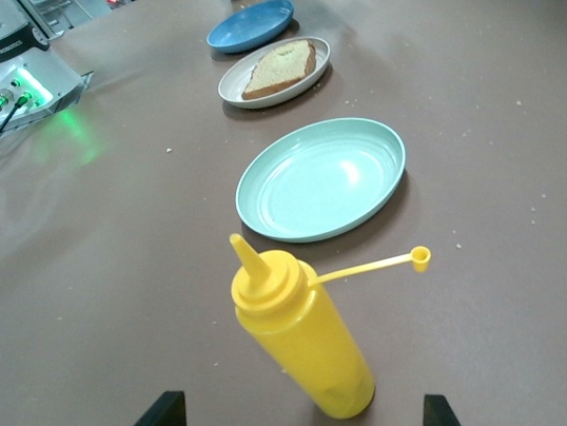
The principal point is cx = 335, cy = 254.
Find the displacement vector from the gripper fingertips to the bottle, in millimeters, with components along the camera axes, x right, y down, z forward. (-14, -33, 36)
